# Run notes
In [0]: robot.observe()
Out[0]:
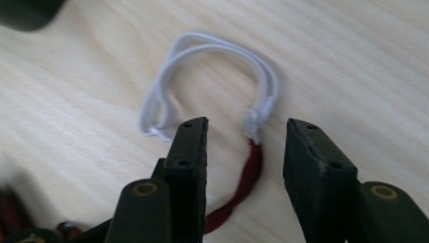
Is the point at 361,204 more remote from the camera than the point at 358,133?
No.
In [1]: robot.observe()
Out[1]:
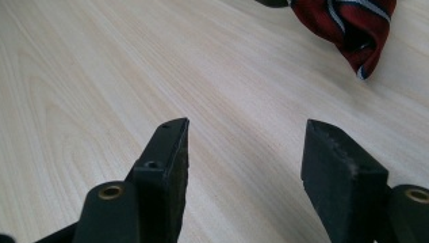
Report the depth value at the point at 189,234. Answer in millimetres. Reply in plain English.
The point at 189,234 appears at a camera distance of 146 millimeters.
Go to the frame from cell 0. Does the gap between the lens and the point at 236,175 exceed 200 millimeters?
No.
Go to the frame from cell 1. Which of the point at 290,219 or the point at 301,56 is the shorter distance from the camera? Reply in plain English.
Out of the point at 290,219 and the point at 301,56, closest to the camera is the point at 290,219.
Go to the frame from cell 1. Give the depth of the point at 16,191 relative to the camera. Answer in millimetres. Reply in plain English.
The image puts the point at 16,191 at a depth of 191 millimeters.
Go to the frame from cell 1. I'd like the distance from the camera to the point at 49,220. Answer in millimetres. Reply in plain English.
The depth of the point at 49,220 is 173 millimeters.
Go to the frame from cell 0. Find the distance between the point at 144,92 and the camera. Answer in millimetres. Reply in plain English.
The distance from the camera to the point at 144,92 is 139 millimeters.
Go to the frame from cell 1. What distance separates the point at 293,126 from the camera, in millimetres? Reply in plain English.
The camera is separated from the point at 293,126 by 155 millimeters.
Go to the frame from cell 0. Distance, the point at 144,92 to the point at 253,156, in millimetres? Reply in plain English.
Between the point at 144,92 and the point at 253,156, the distance is 59 millimeters.
